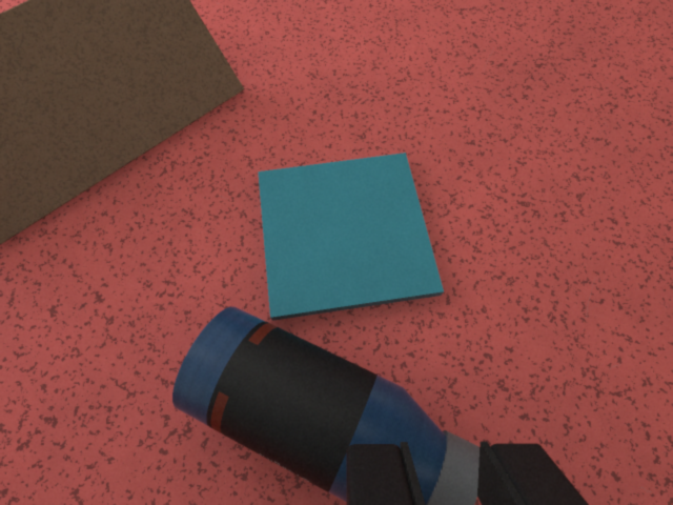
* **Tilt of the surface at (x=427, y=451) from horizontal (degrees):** 28
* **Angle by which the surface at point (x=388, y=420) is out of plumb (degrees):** 71
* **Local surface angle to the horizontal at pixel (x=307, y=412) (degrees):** 6
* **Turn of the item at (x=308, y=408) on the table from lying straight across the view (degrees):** 25
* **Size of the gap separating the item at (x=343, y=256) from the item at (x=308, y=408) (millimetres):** 10
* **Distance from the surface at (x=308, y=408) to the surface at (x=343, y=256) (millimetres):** 85
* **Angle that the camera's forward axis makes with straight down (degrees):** 24
